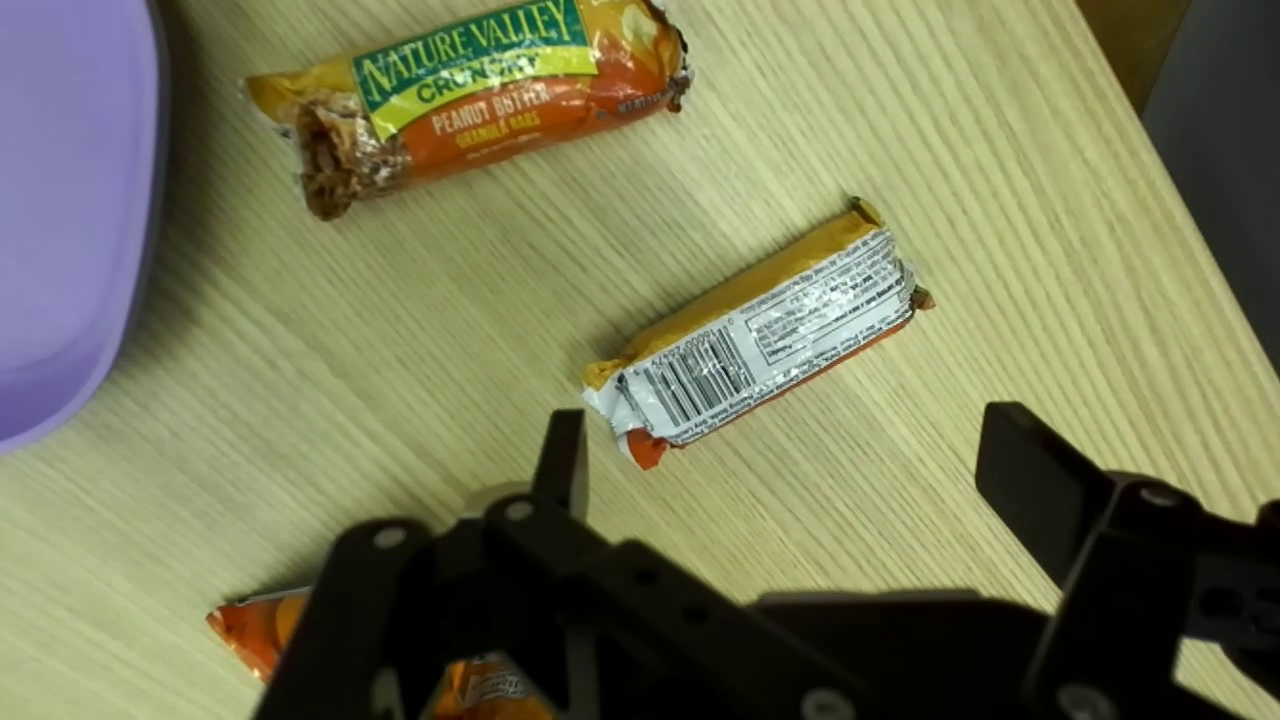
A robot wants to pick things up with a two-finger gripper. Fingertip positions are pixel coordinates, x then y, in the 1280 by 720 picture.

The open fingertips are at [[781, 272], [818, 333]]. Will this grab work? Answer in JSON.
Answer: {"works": false, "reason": "too_narrow"}

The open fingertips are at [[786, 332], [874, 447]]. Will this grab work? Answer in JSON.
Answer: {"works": false, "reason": "finger_hits_object"}

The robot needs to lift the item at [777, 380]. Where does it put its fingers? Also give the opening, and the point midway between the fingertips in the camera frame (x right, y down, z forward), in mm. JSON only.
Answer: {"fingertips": [[708, 258], [785, 401]], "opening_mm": 63, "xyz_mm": [37, -7, 265]}

